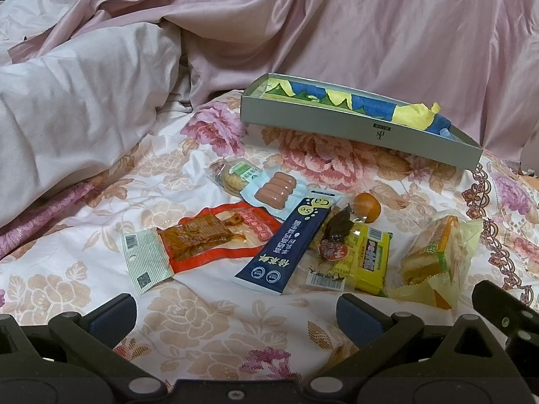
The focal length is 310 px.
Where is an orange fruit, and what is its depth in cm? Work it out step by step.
Position in the image: (365, 206)
Edges: (355, 196), (377, 218)
Apparent size = √((377 - 355)² + (218 - 196)²) = 31 px
Physical size ≈ 3.5 cm
Distance from the camera = focal length · physical size / apparent size = 310 · 3.5 / 31 = 35.0 cm
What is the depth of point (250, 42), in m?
0.507
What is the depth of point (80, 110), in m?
0.284
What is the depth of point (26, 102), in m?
0.222
